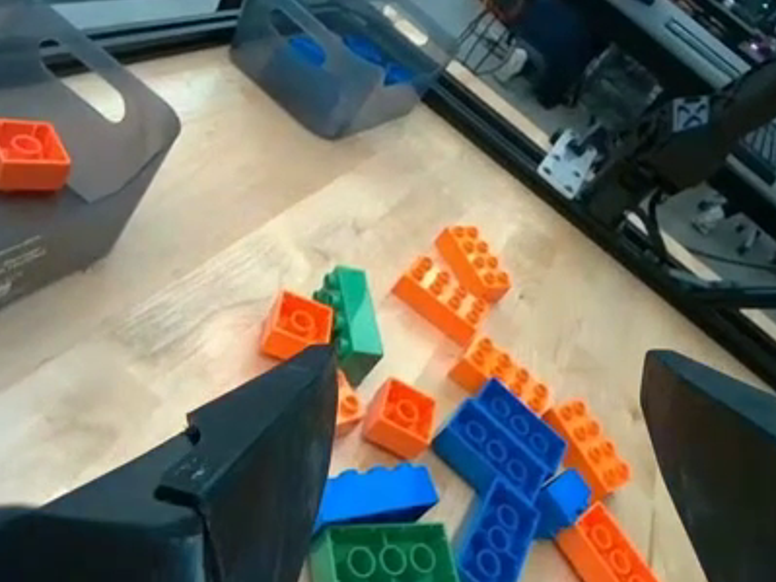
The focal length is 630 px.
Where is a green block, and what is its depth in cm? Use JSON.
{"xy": [382, 565], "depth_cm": 27.7}
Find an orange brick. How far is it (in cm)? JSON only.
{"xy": [399, 411], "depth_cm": 34.3}
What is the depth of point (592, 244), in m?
0.685
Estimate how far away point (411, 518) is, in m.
0.305
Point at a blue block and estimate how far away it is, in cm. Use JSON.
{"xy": [382, 495], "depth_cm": 28.9}
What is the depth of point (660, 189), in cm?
66.3
